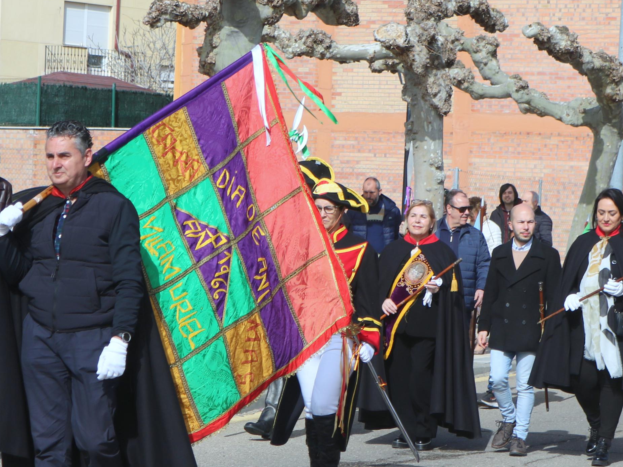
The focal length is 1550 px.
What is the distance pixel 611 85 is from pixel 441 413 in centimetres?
1047

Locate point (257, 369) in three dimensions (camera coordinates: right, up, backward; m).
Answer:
(-0.27, -0.68, -7.70)

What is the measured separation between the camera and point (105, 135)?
37055 millimetres

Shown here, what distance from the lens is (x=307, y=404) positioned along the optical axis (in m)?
8.42

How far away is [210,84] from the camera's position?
7596mm

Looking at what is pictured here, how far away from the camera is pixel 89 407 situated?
679 cm

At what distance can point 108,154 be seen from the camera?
287 inches

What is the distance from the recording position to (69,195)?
275 inches

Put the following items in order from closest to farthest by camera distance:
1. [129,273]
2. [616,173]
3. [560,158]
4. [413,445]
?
[129,273] < [413,445] < [616,173] < [560,158]

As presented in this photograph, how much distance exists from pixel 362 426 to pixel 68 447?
5.91 metres

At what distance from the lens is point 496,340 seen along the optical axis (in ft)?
36.0

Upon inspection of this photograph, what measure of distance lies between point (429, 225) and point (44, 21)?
147 ft

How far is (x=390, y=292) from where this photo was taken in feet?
34.5

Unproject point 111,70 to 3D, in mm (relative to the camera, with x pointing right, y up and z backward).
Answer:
(-7156, 5826, -55508)

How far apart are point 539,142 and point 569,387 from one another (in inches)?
937

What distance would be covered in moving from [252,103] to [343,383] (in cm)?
172

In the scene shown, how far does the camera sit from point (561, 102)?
30.8m

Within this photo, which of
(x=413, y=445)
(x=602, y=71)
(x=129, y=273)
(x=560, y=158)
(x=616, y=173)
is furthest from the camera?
(x=560, y=158)

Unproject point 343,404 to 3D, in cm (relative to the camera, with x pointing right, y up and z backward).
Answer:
(18, -96, -870)

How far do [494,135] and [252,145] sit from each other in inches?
1070

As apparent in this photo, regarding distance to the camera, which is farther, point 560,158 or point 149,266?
point 560,158

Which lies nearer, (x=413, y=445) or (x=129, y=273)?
(x=129, y=273)
